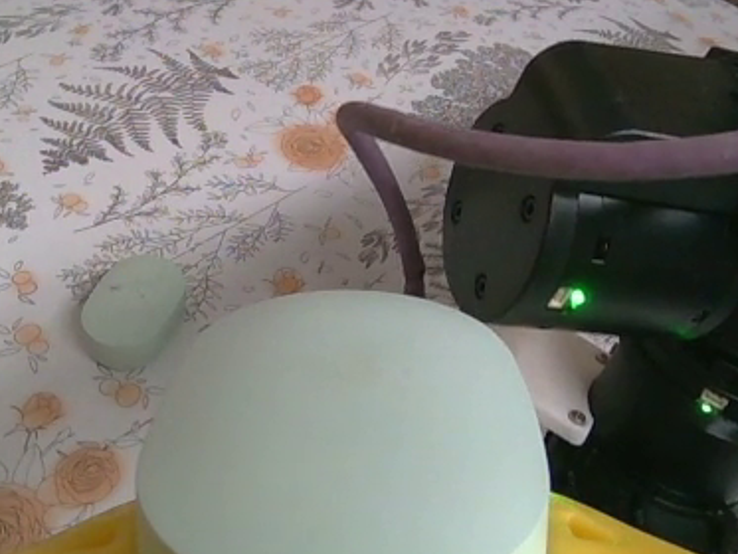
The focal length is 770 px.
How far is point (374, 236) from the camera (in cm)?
45.1
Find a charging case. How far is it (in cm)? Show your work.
Location: (345, 477)
Edges: (139, 512), (547, 512)
Size in the image = 547 - 139 = 408 px
Real size ≈ 3.5 cm
Depth = focal length · real size / size in the image = 770 · 3.5 / 408 = 6.6 cm
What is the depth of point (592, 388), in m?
0.260
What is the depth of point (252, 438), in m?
0.070
